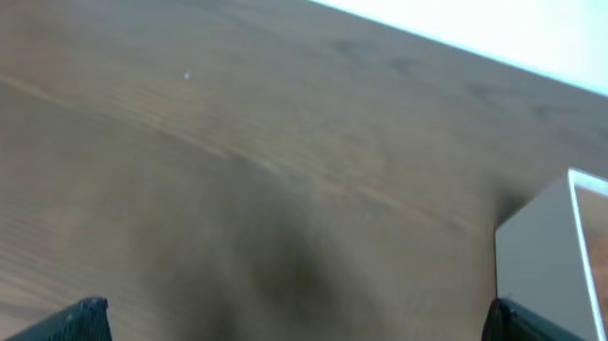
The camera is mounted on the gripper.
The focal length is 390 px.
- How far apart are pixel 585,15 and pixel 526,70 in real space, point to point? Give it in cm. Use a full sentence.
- The straight-line distance between pixel 585,15 and pixel 526,70 is 9.7 centimetres.
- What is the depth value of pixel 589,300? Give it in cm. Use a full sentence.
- Measured from the camera, pixel 589,300 is 24.1 centimetres away.
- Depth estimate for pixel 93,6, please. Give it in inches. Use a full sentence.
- Pixel 93,6 is at a depth of 19.1 inches.
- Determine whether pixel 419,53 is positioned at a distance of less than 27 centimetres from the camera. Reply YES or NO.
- NO.
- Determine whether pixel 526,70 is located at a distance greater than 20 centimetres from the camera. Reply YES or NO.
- YES.
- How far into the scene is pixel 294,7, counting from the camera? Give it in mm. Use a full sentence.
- The estimated depth of pixel 294,7 from the camera is 579 millimetres.
